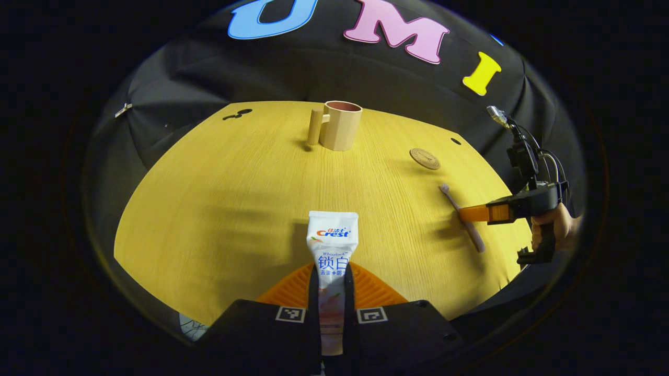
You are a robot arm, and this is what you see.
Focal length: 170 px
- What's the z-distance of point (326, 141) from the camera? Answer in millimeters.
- 338 mm
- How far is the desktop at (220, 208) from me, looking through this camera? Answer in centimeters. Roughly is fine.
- 21 cm
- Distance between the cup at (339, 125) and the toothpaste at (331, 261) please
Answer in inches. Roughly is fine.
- 11 in
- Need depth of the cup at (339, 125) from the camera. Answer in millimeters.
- 300 mm
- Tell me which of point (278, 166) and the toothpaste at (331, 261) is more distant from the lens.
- Point (278, 166)
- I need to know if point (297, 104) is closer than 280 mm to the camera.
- No
